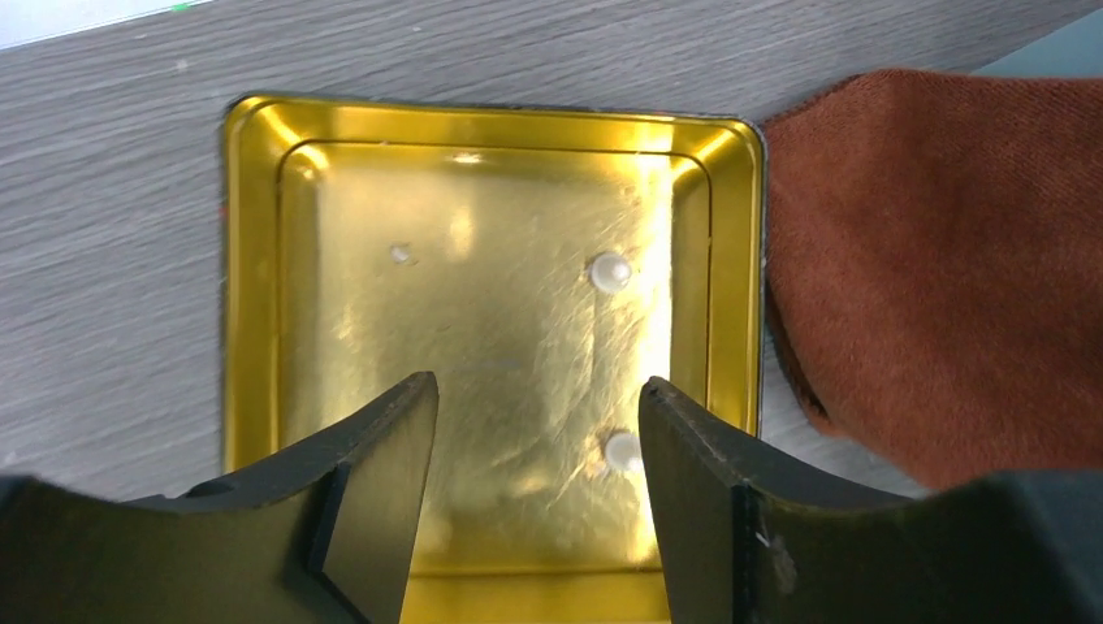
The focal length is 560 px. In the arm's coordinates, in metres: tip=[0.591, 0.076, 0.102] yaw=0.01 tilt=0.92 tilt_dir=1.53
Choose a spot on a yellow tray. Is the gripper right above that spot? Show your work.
Yellow tray: at (442, 230)
Going straight down, the gripper lands at: (522, 373)
Offset right in the picture ≈ -0.031 m
Offset up in the picture ≈ 0.056 m
Picture right, in the arm's axes = (cos(yaw), sin(yaw)) = (cos(0.01), sin(0.01)) = (1.000, 0.010)
Picture up, in the arm's axes = (-sin(yaw), cos(yaw)) = (-0.010, 1.000)
Move = offset right * picture right + offset up * picture up = -0.031 * (1.000, 0.010) + 0.056 * (-0.010, 1.000) = (-0.032, 0.056) m
Target = tip + move = (0.591, 0.076) + (-0.032, 0.056) = (0.559, 0.132) m
Length of the move = sqrt((-0.032)^2 + 0.056^2) = 0.064 m
Lined up (within 0.02 m)? 0.064 >= 0.02, so no
